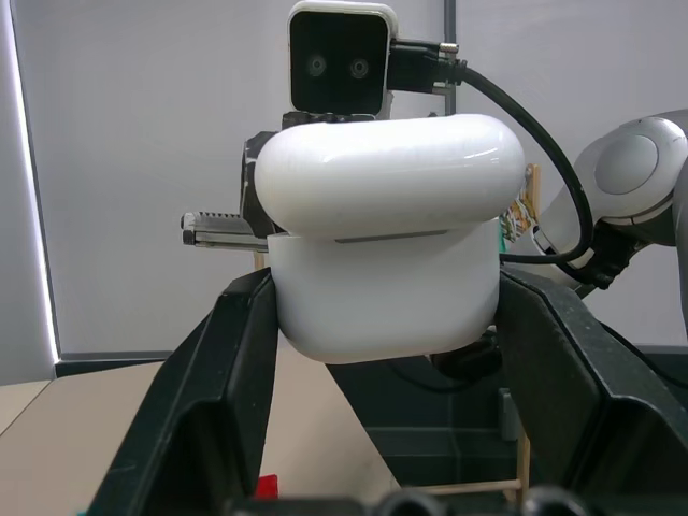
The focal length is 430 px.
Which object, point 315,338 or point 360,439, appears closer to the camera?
point 315,338

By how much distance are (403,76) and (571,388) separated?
155 millimetres

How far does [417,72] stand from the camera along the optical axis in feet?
0.598

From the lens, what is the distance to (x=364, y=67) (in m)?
0.175

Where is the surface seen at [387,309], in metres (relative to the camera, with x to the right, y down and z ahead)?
(0.009, 0.011, 0.091)

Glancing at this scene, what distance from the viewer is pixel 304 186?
74 mm

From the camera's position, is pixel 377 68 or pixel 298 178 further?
pixel 377 68

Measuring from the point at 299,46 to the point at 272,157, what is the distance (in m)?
0.120

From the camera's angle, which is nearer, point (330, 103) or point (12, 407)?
point (330, 103)

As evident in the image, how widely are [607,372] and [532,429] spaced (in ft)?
0.072

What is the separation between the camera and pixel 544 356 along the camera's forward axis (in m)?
0.073

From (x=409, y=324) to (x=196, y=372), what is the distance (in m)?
0.045

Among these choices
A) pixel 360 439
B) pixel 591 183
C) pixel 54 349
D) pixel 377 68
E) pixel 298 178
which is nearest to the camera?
pixel 298 178

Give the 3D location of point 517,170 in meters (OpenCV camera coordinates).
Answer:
(0.032, -0.016, 0.077)

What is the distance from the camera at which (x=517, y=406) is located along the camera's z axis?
3.40 inches

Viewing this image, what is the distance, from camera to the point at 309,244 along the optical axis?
3.49 inches

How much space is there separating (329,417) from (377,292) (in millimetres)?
383

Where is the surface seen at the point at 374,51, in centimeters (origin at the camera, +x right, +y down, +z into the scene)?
(1.2, -8.5, 17.2)

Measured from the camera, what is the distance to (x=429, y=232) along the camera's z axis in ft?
0.286

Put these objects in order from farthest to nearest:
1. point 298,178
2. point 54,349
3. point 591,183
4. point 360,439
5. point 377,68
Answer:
point 54,349 > point 360,439 > point 591,183 > point 377,68 > point 298,178

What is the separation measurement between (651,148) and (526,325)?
0.782ft

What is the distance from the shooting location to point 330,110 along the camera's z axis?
0.184 m

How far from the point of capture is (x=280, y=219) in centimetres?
8.1
